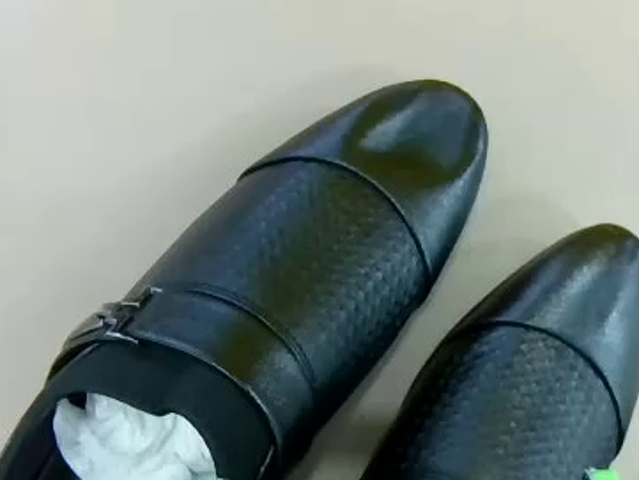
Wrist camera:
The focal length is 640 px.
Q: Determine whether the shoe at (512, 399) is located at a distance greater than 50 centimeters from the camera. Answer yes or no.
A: no
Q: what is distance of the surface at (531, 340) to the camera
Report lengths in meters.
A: 0.215 meters
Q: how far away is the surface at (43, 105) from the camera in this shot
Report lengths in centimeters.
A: 27.9 centimeters
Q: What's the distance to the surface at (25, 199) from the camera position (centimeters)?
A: 26.8 centimeters
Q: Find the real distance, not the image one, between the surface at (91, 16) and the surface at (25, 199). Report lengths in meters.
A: 0.095 meters
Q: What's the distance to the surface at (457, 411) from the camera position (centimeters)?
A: 20.4 centimeters
